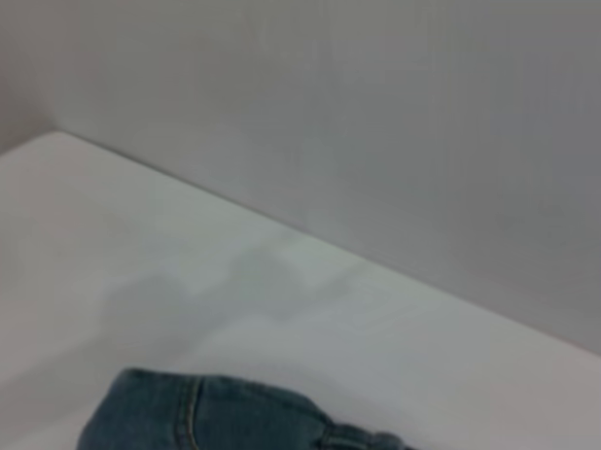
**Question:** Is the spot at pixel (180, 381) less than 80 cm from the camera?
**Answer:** Yes

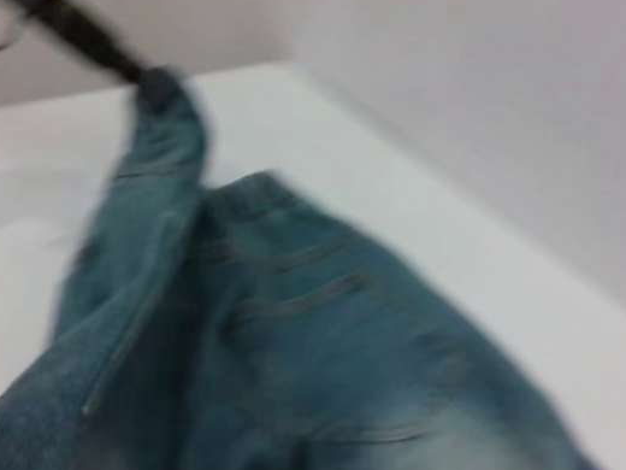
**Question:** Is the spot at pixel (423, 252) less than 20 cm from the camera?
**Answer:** No

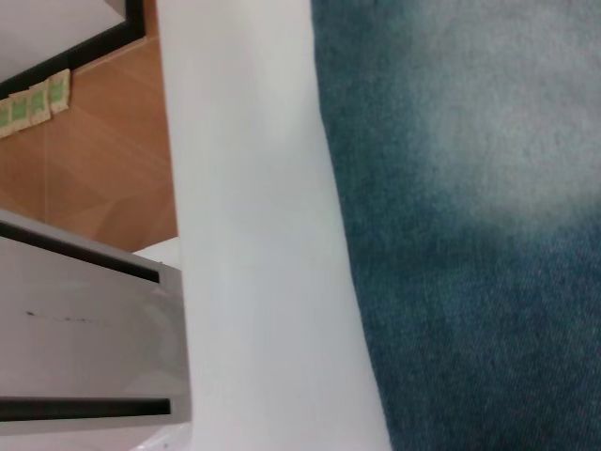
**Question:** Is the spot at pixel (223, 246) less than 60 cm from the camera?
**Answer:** Yes

